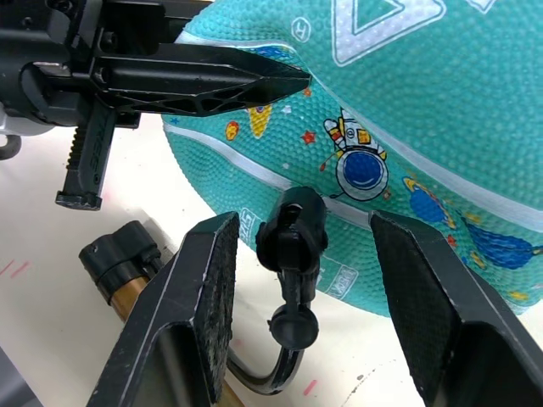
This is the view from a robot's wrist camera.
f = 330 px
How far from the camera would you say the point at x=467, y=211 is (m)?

0.090 metres.

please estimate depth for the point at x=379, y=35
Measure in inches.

3.4 inches.

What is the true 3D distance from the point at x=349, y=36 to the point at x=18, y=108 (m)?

0.110 metres.

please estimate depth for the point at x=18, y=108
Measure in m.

0.112 metres.

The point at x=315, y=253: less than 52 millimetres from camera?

No.

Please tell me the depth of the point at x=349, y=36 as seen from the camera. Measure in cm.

8.9 centimetres.

